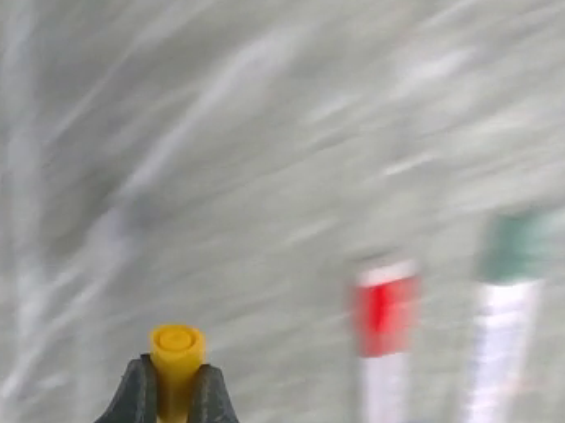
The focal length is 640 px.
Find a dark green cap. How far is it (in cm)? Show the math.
Location: (515, 249)
Opposite edges: (512, 281), (515, 212)
Size in pixels = √((515 − 512)² + (281 − 212)²) = 69 px
Real size ≈ 3.2 cm
Distance from the camera = focal length × real size / size in pixels = 640 × 3.2 / 69 = 29.7 cm
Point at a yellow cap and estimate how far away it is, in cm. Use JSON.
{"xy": [177, 347], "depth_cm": 13.9}
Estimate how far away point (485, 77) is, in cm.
25.2
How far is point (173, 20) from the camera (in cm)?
20.0
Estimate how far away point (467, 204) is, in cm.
27.1
